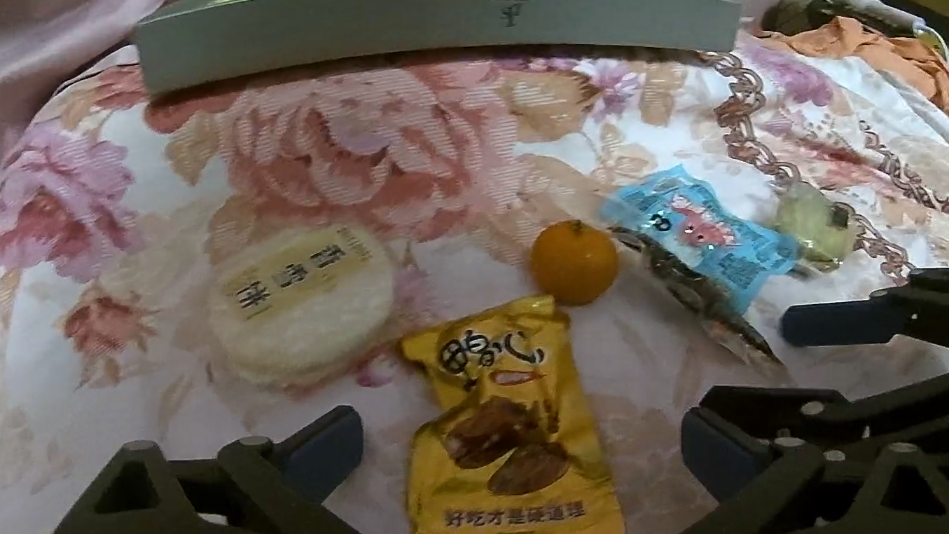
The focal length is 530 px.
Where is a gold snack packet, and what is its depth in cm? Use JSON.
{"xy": [510, 473], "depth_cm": 15.1}
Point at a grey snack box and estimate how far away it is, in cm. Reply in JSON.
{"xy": [230, 30], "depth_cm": 18.4}
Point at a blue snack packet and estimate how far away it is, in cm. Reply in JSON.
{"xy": [669, 207], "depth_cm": 25.0}
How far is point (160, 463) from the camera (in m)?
0.07
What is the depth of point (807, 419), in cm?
12.4
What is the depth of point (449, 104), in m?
0.25
